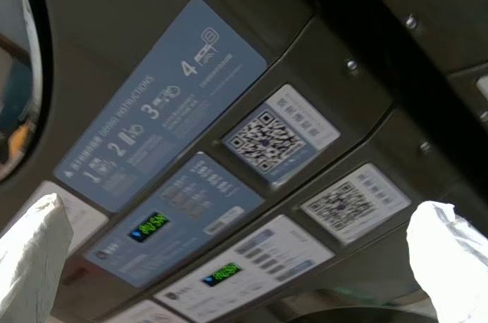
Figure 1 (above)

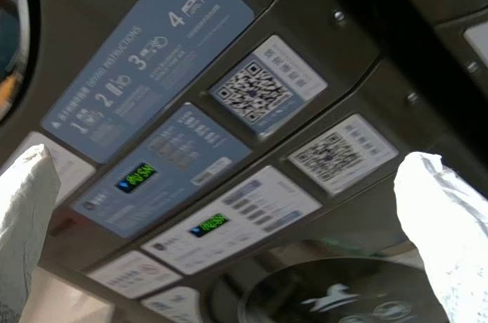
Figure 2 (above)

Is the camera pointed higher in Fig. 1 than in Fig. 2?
yes
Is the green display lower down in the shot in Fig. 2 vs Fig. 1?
no
